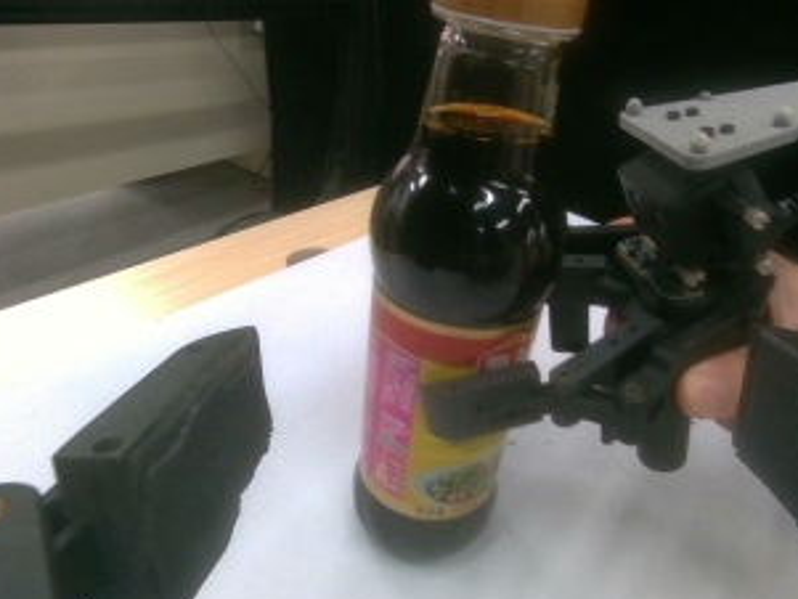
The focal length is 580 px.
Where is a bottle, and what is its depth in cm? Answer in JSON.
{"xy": [467, 213], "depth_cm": 16.5}
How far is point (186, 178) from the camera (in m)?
2.067
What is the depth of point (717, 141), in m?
0.177
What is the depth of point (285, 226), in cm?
54.2
